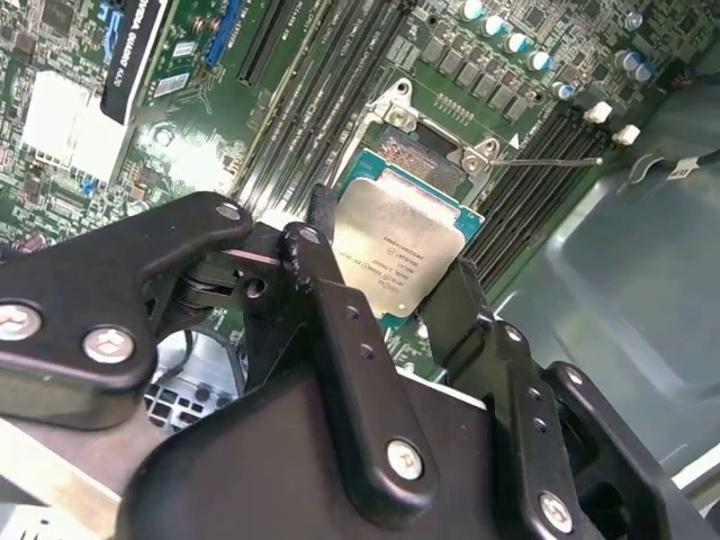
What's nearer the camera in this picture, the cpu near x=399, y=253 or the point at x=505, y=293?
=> cpu near x=399, y=253
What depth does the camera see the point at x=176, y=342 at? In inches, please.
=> 12.2
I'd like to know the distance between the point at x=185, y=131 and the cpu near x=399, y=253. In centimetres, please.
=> 15.2
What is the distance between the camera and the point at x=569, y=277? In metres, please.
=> 0.239
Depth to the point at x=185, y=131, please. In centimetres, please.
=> 23.2
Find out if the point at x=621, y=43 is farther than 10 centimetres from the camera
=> Yes.
